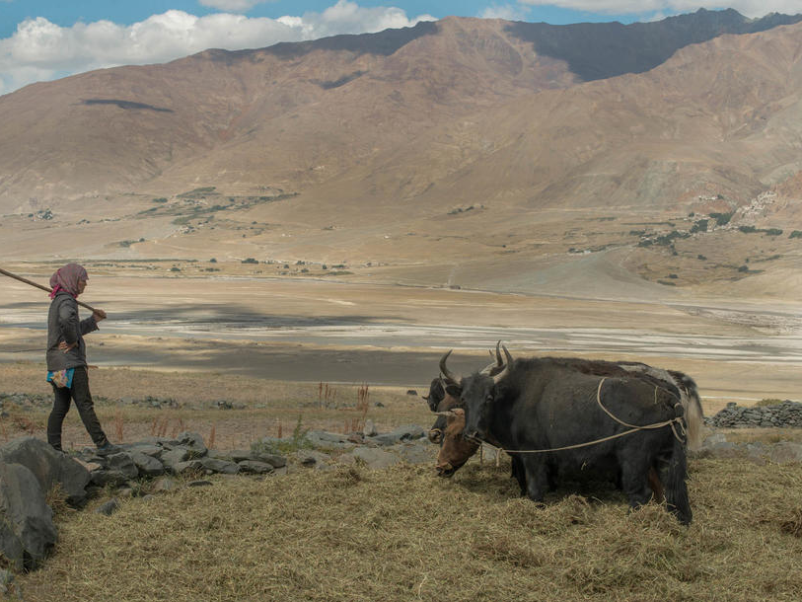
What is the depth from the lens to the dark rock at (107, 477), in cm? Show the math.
Edge pixels: (90, 477), (128, 480)
True size across the line of sight ≈ 38.4 cm
Size in the image = √((128 − 90)² + (480 − 477)²) = 38 px
Focal length ≈ 850 px
Depth = focal length × true size / size in the image = 850 × 38.4 / 38 = 858.9 cm
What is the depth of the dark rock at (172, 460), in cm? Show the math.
Edge pixels: (160, 456), (188, 456)
True size across the line of sight ≈ 31.8 cm
Size in the image = 188 − 160 = 28 px
Depth = focal length × true size / size in the image = 850 × 31.8 / 28 = 965.4 cm
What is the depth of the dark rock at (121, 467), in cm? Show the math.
Edge pixels: (107, 456), (138, 475)
True size across the line of sight ≈ 38.1 cm
Size in the image = √((138 − 107)² + (475 − 456)²) = 36 px
Depth = focal length × true size / size in the image = 850 × 38.1 / 36 = 899.6 cm
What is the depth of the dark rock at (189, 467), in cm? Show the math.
Edge pixels: (171, 470), (203, 466)
True size across the line of sight ≈ 35.1 cm
Size in the image = √((203 − 171)² + (470 − 466)²) = 32 px
Depth = focal length × true size / size in the image = 850 × 35.1 / 32 = 932.3 cm
